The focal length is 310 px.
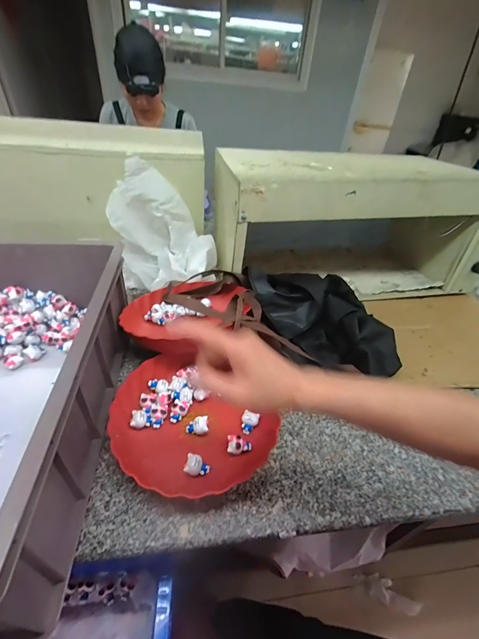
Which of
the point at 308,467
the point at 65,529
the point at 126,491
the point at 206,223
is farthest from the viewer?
the point at 206,223

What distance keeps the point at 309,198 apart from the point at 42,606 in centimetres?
67.3

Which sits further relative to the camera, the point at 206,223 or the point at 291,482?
the point at 206,223

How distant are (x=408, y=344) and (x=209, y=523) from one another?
52.0 cm

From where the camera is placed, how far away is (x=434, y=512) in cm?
41.7

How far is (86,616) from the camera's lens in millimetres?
477

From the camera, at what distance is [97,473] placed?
1.383ft

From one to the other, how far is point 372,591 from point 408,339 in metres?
0.81

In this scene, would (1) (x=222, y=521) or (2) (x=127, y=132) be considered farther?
(2) (x=127, y=132)

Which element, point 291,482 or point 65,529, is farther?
point 291,482

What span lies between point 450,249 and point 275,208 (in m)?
0.52

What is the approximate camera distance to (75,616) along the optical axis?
18.82 inches

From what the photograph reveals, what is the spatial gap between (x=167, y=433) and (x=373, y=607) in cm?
90.5

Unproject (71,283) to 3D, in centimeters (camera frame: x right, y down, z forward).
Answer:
(-32.8, -6.9, 59.6)

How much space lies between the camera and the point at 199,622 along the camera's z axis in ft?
2.70

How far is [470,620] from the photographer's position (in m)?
0.88

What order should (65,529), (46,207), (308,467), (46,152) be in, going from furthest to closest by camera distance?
(46,207) > (46,152) > (308,467) > (65,529)

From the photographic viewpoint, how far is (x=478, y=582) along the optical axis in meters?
0.92

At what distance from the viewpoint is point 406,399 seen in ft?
0.93

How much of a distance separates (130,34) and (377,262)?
1.08 meters

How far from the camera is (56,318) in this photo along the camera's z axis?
1.945 feet

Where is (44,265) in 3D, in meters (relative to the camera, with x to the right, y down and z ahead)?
(-0.363, -0.100, 0.571)

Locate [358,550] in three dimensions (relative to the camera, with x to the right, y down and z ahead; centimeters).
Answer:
(32.4, 62.5, 82.9)
